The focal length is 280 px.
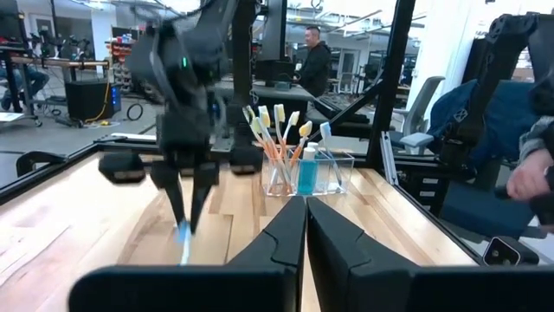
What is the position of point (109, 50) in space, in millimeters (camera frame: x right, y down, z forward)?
(-2173, -1378, 3546)

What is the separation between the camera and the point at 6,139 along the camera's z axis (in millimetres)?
2540

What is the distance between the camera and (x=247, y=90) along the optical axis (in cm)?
66.3

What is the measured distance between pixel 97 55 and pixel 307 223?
172.89 inches

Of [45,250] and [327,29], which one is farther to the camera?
[327,29]

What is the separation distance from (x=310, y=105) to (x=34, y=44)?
12.234 ft

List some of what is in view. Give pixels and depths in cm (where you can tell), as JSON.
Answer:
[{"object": "person", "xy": [313, 61]}, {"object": "station", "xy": [303, 165], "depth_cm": 52.6}]

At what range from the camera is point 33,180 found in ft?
1.47

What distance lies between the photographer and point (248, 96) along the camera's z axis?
2.192ft

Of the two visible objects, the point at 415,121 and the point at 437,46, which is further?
the point at 437,46

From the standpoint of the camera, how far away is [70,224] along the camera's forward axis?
360mm

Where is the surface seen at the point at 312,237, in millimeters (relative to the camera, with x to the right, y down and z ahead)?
(10, 25, 90)

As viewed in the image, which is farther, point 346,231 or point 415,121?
point 415,121

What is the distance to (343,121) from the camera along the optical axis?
29.67 inches

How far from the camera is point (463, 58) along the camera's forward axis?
297.4 cm

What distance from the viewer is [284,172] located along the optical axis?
516 mm

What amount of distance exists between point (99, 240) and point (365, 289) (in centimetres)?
37.3

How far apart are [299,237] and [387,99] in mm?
708
